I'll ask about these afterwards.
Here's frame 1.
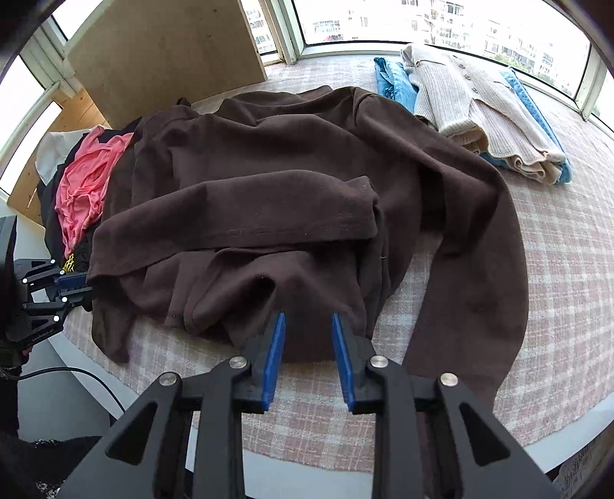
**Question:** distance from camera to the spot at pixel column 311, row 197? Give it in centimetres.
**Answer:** 15 centimetres.

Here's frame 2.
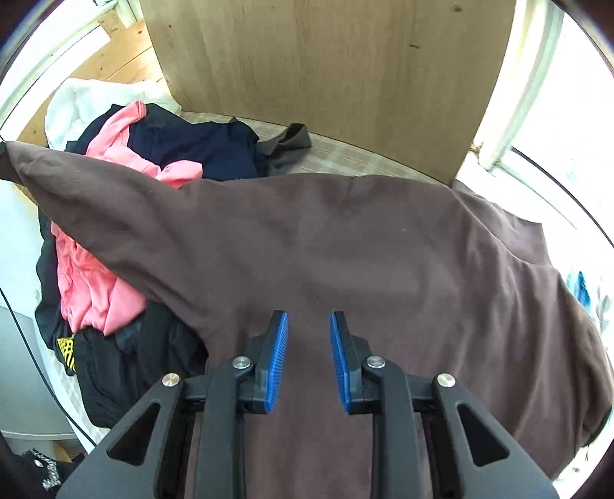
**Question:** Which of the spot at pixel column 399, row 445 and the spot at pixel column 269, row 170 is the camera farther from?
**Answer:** The spot at pixel column 269, row 170.

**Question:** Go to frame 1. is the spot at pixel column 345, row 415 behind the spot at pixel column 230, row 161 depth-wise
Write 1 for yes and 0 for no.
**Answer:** 0

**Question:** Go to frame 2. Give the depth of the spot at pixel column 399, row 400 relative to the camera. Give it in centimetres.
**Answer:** 6 centimetres.

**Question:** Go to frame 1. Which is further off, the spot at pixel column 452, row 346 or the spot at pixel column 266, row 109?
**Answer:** The spot at pixel column 266, row 109.

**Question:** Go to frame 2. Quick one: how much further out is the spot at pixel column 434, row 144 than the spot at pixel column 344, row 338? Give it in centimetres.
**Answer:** 9 centimetres.

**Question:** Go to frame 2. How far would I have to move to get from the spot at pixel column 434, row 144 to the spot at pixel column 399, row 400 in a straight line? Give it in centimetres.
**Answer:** 23 centimetres.

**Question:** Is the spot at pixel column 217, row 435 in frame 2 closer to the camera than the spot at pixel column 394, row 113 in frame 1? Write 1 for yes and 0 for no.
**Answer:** 1

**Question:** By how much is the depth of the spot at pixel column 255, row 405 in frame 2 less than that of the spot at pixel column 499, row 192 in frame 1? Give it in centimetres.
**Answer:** 9 centimetres.

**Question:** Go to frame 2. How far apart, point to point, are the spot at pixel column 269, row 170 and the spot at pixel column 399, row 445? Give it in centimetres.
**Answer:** 25 centimetres.

